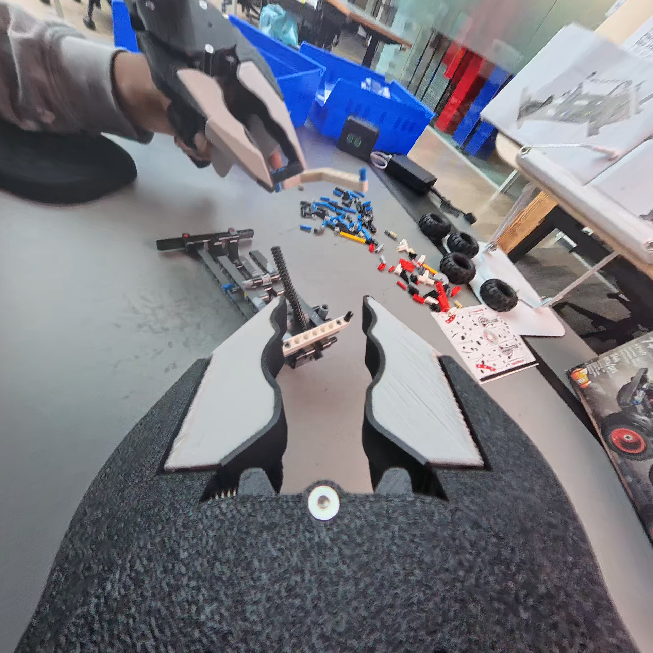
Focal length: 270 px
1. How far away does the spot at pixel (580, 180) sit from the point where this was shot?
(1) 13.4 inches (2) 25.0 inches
(1) 13.4 inches
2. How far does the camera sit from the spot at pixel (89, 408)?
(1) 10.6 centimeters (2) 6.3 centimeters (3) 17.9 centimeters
(3) 17.9 centimeters
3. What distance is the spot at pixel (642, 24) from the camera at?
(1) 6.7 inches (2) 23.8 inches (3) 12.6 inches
(3) 12.6 inches
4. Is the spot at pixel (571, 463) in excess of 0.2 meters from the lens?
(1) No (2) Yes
(2) Yes
